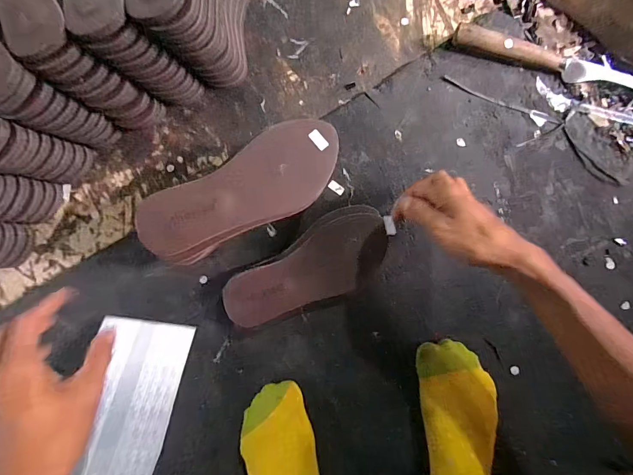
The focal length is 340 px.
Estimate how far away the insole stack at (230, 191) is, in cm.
39.3
